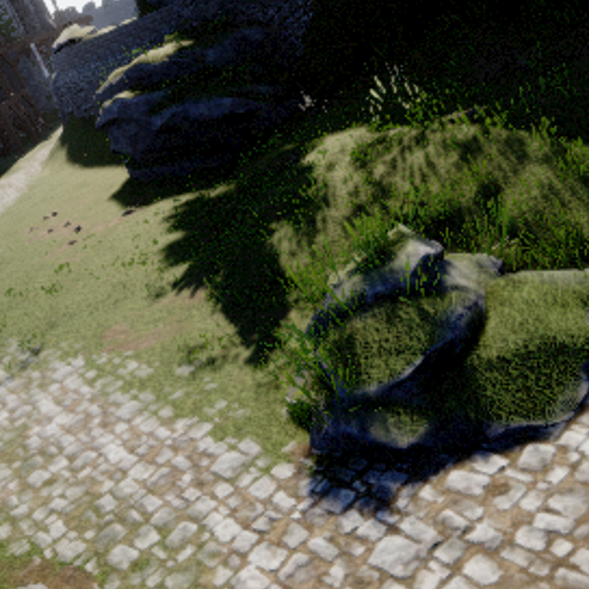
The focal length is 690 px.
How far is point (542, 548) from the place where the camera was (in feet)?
19.6

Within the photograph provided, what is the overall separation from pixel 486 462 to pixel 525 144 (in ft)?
21.8

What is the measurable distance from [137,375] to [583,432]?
7.20 metres

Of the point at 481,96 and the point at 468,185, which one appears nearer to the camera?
the point at 468,185

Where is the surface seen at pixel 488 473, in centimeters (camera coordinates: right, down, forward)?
(193, 182, 697)

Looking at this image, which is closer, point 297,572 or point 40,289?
point 297,572

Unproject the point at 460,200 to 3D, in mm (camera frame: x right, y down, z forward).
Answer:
(2759, -1538, 11993)

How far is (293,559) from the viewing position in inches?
267

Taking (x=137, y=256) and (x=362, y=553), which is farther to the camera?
(x=137, y=256)

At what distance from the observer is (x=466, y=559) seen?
6123 millimetres

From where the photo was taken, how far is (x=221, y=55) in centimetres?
2358

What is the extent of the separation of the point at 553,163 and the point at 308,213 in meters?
4.66

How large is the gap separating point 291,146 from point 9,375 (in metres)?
9.17

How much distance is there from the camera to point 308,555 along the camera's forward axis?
6.76m

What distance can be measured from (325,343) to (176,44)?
1909 cm

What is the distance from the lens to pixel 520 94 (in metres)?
12.3

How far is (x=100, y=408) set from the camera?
36.1 ft

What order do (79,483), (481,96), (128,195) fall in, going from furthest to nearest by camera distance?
1. (128,195)
2. (481,96)
3. (79,483)

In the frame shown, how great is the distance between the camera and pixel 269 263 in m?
13.3

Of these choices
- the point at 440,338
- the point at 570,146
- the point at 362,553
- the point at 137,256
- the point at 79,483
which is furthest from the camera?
the point at 137,256

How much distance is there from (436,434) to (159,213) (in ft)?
45.2

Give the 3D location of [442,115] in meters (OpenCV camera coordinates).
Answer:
(2.92, -3.50, 14.29)

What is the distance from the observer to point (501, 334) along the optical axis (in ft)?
26.6
